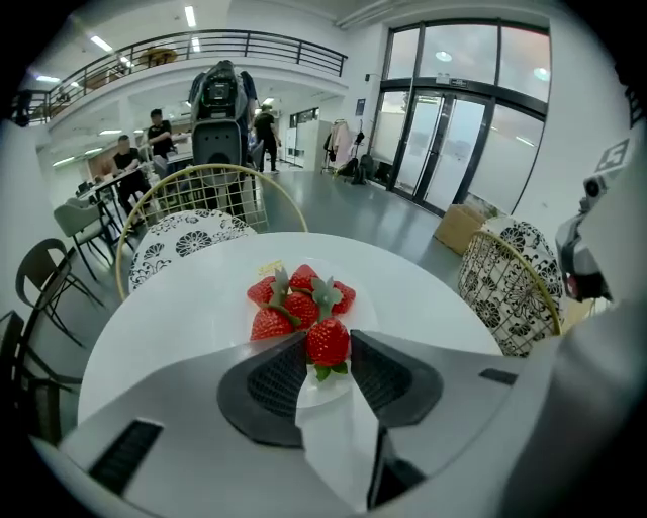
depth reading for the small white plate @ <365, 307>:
153 millimetres.
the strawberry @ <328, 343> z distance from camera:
103 millimetres.
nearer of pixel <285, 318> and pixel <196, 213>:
Pixel <285, 318>.
